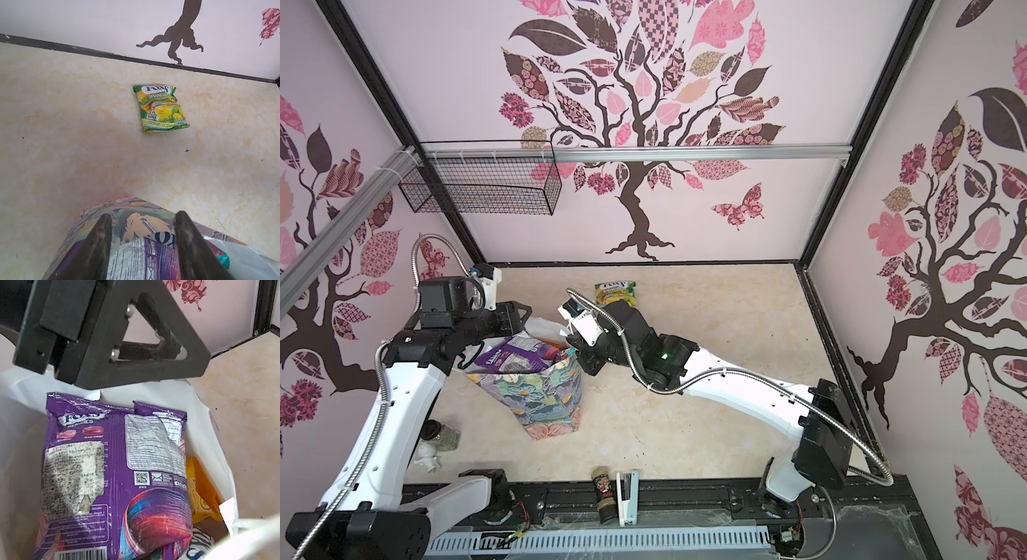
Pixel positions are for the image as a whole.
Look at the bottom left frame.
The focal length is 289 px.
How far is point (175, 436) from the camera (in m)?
0.227
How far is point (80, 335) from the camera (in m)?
0.131
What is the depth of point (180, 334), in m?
0.160
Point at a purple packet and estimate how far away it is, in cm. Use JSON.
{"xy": [106, 478], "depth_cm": 20.3}
